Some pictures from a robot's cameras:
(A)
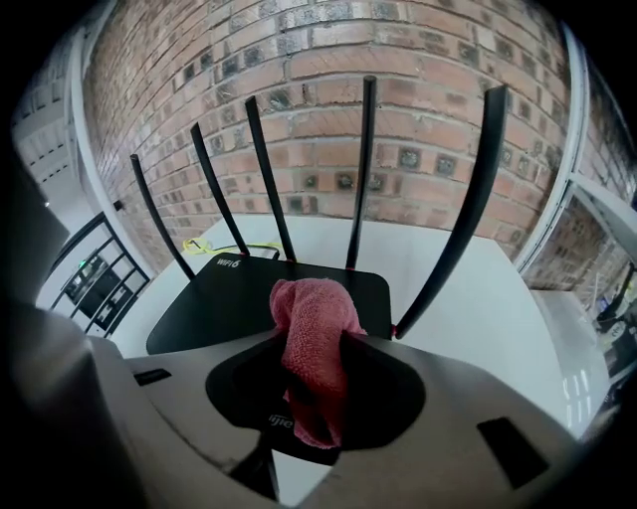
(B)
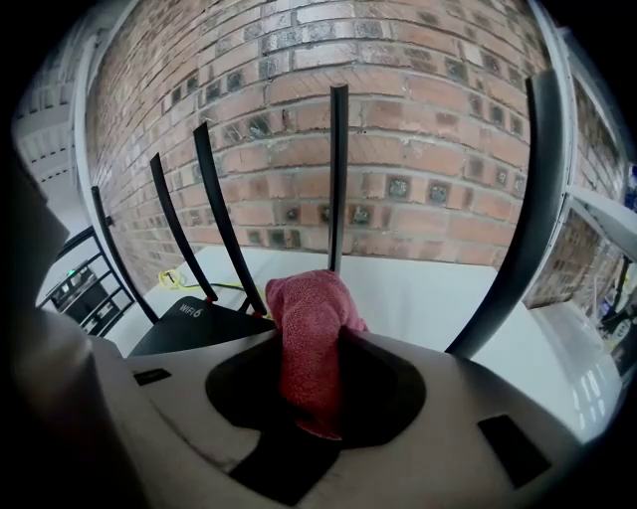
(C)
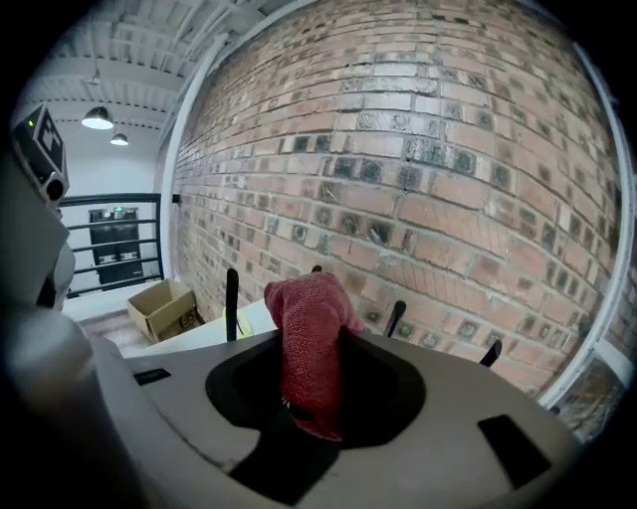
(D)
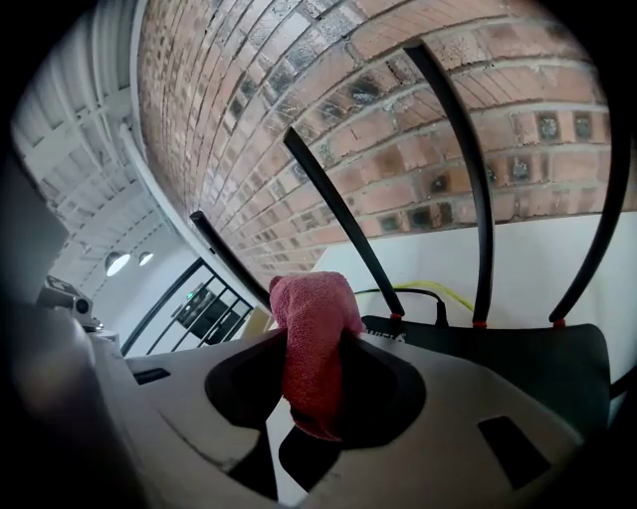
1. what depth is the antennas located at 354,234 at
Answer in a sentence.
The camera sees the antennas located at 354,234 at a depth of 4.4 inches.
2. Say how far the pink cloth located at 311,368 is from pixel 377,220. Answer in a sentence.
The distance separating the pink cloth located at 311,368 and pixel 377,220 is roughly 12.2 inches.
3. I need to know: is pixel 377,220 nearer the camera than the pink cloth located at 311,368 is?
no
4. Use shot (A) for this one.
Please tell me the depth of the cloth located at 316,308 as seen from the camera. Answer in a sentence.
Along the camera's viewing axis, the cloth located at 316,308 is 3.6 inches out.
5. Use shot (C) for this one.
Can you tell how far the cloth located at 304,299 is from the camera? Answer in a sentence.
The cloth located at 304,299 has a depth from the camera of 3.7 inches.
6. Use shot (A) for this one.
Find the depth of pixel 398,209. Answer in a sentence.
The camera is separated from pixel 398,209 by 12.6 inches.
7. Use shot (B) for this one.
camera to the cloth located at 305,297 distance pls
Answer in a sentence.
Looking through the camera, the cloth located at 305,297 is about 3.8 inches away.
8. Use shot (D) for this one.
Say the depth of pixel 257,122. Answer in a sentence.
The photo places pixel 257,122 at a depth of 10.9 inches.
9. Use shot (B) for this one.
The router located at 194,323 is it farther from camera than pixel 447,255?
no
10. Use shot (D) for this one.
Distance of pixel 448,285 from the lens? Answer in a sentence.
Relative to the camera, pixel 448,285 sits at a depth of 6.5 inches.
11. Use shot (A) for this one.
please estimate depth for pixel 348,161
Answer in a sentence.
From where the picture was taken, pixel 348,161 is about 11.1 inches away.
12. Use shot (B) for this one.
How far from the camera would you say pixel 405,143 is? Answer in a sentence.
The z-distance from the camera to pixel 405,143 is 7.9 inches.
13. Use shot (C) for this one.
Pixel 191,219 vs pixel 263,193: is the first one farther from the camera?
yes
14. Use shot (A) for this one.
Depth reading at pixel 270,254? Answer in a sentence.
The distance from the camera to pixel 270,254 comes out to 10.8 inches.
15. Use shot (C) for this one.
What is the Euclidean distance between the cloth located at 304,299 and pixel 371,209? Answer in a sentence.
The distance from the cloth located at 304,299 to pixel 371,209 is 10.8 inches.
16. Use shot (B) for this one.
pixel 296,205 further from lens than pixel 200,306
yes
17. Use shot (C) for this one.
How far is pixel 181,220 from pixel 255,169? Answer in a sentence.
distance from pixel 181,220 to pixel 255,169 is roughly 45.2 inches
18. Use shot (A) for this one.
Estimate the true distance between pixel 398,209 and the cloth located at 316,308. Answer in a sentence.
The Euclidean distance from pixel 398,209 to the cloth located at 316,308 measures 12.8 inches.
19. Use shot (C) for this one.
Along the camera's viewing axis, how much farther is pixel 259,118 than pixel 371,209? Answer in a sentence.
The depth of pixel 259,118 exceeds that of pixel 371,209 by 5.6 inches.
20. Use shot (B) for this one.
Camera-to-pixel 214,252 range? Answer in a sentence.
Pixel 214,252 appears at a camera distance of 14.8 inches.
